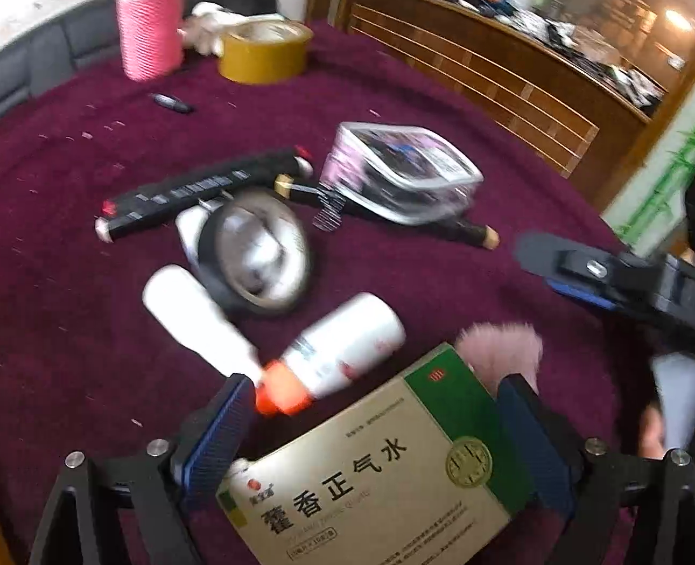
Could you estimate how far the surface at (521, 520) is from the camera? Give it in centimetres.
around 11.5 centimetres
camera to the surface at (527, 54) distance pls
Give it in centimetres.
around 60.9 centimetres
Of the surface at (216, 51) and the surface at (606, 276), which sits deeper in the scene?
the surface at (216, 51)
